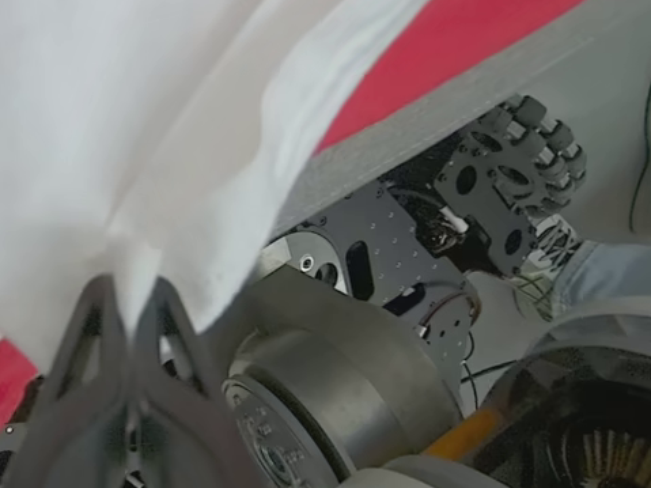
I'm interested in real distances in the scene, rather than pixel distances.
pixel (2,7) distance from pixel (44,181): 3 centimetres
pixel (69,121) depth estimate: 12 centimetres
the white sleeve at (40,67) distance to camera: 11 centimetres
lens-to-pixel (4,31) distance: 11 centimetres
distance camera to pixel (63,44): 12 centimetres
line length pixel (4,31) to pixel (50,173): 3 centimetres
pixel (50,173) camera depth: 12 centimetres
pixel (44,181) range from camera: 12 centimetres
